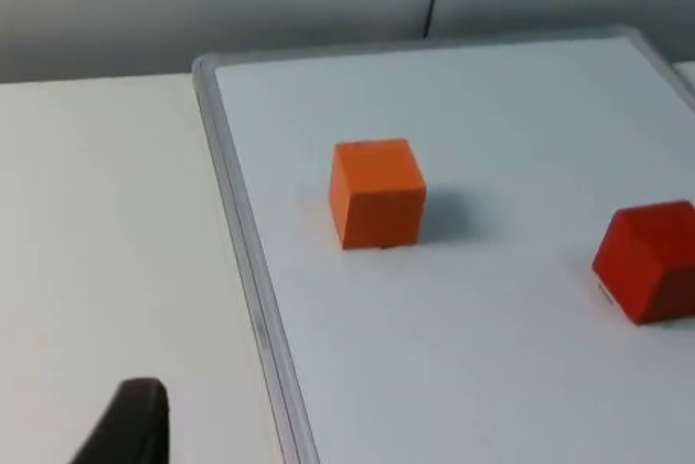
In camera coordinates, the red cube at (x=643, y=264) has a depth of 550 mm.
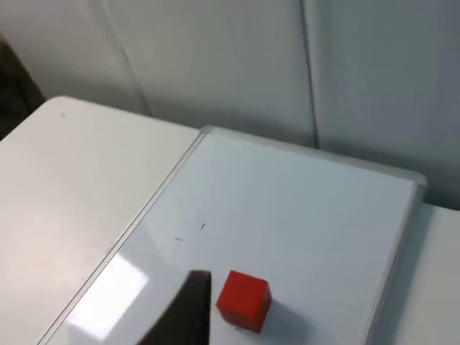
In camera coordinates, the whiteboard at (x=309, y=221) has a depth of 634 mm.
